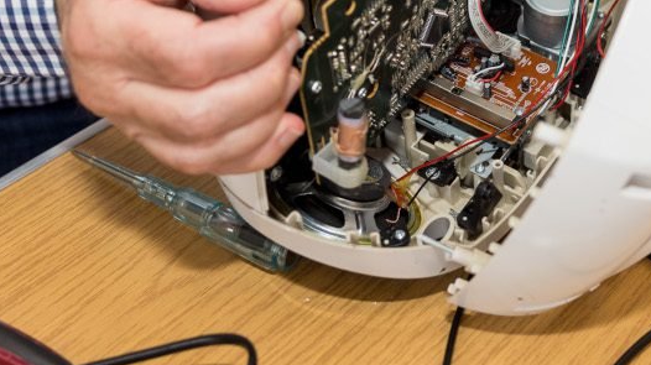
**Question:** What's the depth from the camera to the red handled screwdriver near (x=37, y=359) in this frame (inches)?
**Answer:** roughly 23 inches

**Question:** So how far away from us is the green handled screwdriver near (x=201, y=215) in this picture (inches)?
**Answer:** roughly 26 inches

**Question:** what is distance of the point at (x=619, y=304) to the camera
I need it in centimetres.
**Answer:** roughly 66 centimetres

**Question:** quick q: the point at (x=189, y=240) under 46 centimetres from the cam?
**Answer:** no

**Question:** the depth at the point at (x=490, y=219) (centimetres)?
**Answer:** roughly 60 centimetres

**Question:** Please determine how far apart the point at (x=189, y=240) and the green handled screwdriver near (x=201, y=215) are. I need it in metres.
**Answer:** roughly 0.02 metres

